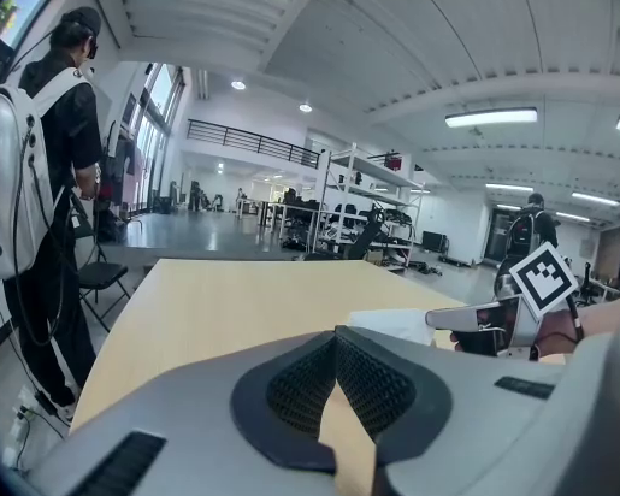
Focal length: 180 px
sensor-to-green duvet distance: no green duvet in this image
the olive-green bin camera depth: can't see any olive-green bin
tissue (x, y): x=390, y=325
